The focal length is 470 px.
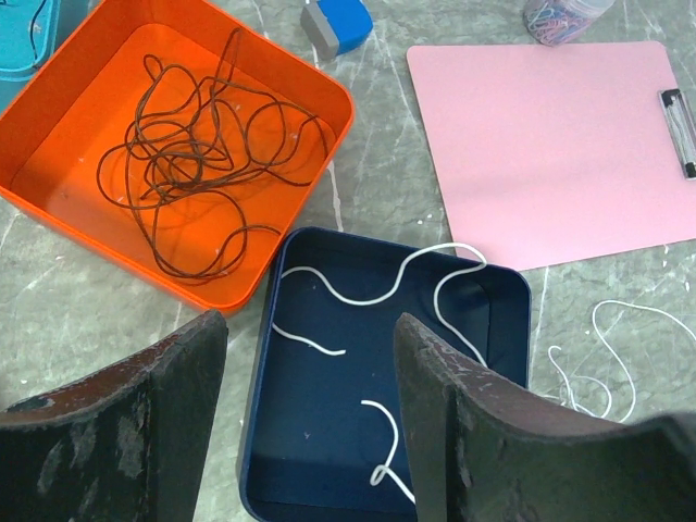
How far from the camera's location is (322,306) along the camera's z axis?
0.356m

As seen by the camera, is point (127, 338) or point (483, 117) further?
point (483, 117)

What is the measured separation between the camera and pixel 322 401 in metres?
0.342

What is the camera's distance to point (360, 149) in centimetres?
39.5

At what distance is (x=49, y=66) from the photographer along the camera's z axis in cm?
28.3

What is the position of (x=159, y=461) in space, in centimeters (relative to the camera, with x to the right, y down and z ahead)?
(-3.6, 3.9, 8.8)

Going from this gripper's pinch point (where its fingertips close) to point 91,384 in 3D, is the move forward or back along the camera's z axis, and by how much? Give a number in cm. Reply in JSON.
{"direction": "back", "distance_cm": 6.4}

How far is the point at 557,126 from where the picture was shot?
457 mm

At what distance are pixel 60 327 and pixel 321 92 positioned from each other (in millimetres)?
248

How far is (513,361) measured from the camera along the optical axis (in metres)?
0.347

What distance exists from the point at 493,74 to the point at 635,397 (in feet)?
1.048

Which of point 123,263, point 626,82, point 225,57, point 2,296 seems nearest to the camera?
point 123,263

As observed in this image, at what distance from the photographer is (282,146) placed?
0.365m

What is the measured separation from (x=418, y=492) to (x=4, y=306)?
1.015ft

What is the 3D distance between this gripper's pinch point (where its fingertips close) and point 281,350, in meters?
0.201

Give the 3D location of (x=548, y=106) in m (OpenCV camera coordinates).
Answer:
(0.193, -0.150, 0.460)

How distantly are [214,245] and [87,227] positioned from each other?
88 mm

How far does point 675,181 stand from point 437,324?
0.309m

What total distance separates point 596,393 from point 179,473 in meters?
0.402

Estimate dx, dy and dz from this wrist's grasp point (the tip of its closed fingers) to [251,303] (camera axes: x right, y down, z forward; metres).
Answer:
(-0.059, 0.013, 0.195)

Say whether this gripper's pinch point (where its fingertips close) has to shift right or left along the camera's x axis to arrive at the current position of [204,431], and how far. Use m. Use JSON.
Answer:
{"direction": "left", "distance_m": 0.025}

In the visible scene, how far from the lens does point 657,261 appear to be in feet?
1.503

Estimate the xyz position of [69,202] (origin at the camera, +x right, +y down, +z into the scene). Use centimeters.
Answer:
(-19.6, -4.1, 32.0)

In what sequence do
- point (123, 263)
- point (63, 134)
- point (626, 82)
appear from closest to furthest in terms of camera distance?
point (123, 263) < point (63, 134) < point (626, 82)

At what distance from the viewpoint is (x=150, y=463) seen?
0.083m

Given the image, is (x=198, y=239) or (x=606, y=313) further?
(x=606, y=313)

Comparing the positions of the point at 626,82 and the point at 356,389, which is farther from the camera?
the point at 626,82
